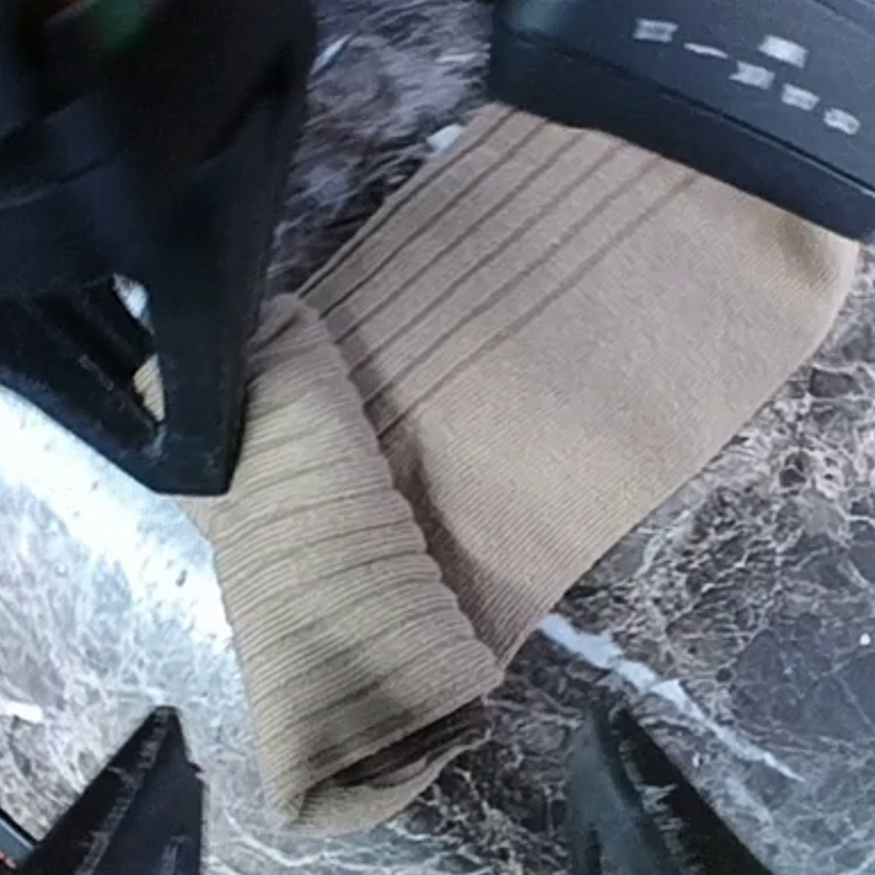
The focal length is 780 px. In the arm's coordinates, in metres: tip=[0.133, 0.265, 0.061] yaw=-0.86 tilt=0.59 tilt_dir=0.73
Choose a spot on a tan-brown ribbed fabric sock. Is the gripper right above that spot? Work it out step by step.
Tan-brown ribbed fabric sock: pixel (568, 313)
Spot straight below the gripper: (392, 745)
Offset right in the picture ≈ 0.034 m
Offset up in the picture ≈ 0.075 m
Picture right, in the arm's axes = (cos(yaw), sin(yaw)) = (cos(-0.86), sin(-0.86)) = (0.652, -0.758)
Picture up, in the arm's axes = (-sin(yaw), cos(yaw)) = (0.758, 0.652)
Move = offset right · picture right + offset up · picture up = 0.034 · (0.652, -0.758) + 0.075 · (0.758, 0.652) = (0.079, 0.023) m
Target = tip + move = (0.133, 0.265) + (0.079, 0.023) = (0.212, 0.288) m
Length of the move = √(0.079² + 0.023²) = 0.082 m
Lined up (within 0.02 m)? 0.082 ≥ 0.02, so no
